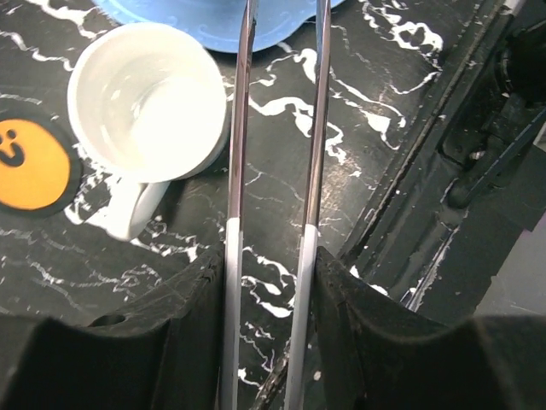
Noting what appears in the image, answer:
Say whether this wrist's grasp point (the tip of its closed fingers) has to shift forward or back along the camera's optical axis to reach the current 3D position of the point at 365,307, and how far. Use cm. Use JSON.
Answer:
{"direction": "back", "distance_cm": 6.6}

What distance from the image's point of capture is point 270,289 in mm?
310

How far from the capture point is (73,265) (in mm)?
298

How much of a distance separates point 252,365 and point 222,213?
13.3cm

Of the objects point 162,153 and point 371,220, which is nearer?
point 162,153

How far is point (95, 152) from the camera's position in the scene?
0.677ft

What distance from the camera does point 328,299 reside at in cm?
9.9

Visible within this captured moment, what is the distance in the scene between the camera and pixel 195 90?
10.54 inches

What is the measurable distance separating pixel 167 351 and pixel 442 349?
44mm

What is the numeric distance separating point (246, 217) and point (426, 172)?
0.158 m

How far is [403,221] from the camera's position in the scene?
0.315 m

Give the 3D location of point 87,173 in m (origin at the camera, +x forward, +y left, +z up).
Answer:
(0.293, 0.148, 0.025)

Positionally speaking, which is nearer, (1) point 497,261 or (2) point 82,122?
(2) point 82,122

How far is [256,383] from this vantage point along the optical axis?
0.316 m

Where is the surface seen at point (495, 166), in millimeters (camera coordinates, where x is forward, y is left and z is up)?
(279, -170, 30)

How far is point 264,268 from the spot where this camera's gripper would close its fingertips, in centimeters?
16.3

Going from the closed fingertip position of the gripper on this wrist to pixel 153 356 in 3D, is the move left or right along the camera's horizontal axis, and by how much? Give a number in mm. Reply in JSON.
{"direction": "left", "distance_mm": 17}

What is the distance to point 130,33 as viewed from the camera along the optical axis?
205 millimetres

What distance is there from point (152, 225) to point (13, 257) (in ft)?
0.375

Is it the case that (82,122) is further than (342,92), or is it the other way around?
(342,92)

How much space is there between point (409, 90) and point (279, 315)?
21.8 cm

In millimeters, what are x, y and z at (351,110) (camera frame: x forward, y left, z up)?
(303, -64, 77)

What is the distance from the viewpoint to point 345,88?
0.302 metres

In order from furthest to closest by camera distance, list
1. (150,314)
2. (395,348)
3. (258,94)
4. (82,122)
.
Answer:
1. (258,94)
2. (82,122)
3. (150,314)
4. (395,348)

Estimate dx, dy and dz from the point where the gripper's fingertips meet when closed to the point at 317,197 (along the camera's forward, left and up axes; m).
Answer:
(-0.018, -0.017, 0.022)

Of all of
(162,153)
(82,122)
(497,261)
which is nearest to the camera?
(82,122)

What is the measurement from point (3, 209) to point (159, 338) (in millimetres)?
304
